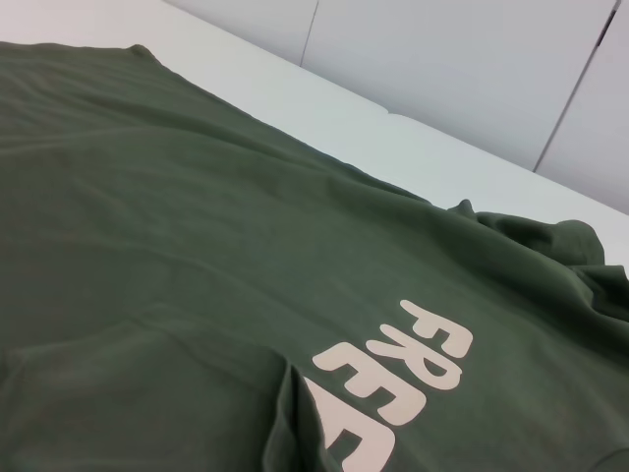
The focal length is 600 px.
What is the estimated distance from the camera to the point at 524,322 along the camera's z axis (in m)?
0.39

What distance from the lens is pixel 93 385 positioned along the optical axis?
237 millimetres

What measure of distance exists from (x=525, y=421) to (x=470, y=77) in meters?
0.62

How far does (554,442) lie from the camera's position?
0.29 meters

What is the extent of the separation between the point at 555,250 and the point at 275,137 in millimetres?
266

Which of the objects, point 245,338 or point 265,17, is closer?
point 245,338

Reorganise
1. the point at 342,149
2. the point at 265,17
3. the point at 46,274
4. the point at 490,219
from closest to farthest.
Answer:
the point at 46,274
the point at 490,219
the point at 342,149
the point at 265,17

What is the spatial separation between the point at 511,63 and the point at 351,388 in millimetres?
638

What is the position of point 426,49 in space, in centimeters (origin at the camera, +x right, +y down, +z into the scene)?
(16.4, -26.6, 83.9)

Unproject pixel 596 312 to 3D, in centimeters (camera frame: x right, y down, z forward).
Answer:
(18.3, 4.6, 38.3)

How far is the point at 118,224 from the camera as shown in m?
0.35

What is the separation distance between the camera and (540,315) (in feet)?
1.30

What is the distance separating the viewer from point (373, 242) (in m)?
0.42

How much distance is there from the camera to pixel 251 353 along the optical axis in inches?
11.05

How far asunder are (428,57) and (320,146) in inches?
12.71

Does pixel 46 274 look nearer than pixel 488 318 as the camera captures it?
Yes

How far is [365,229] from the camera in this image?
1.430 ft

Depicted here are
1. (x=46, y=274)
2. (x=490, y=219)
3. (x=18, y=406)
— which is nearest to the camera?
(x=18, y=406)

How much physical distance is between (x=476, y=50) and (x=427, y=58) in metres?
0.07

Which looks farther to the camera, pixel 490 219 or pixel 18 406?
pixel 490 219

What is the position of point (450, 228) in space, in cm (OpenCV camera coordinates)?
(10.3, -0.9, 43.4)

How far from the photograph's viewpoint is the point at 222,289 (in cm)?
32.0

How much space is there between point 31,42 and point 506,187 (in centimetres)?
52.0
